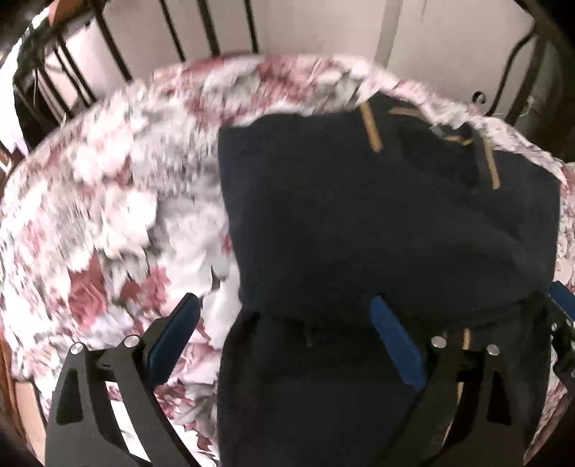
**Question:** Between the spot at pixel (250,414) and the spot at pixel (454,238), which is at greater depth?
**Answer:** The spot at pixel (454,238).

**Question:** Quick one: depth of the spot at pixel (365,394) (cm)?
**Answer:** 10cm.

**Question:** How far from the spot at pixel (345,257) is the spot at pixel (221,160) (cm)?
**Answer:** 12cm.

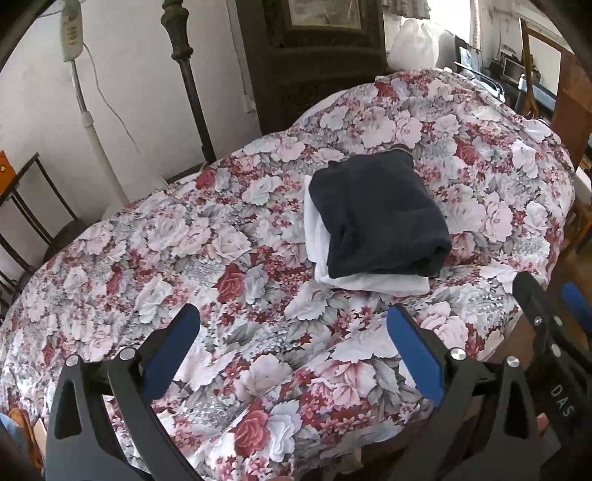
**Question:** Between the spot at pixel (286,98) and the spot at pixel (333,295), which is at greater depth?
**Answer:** The spot at pixel (286,98).

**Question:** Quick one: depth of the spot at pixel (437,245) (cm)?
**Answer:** 20cm.

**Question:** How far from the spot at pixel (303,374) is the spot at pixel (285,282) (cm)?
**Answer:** 17cm.

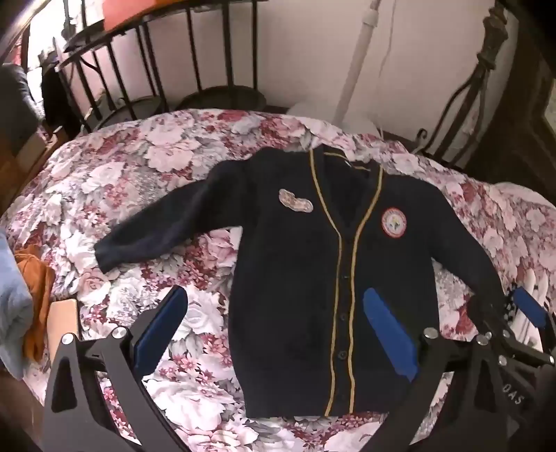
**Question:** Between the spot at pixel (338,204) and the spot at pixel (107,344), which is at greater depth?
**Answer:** The spot at pixel (338,204).

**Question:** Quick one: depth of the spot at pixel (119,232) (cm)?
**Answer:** 29cm.

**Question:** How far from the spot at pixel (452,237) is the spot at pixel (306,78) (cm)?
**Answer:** 72cm.

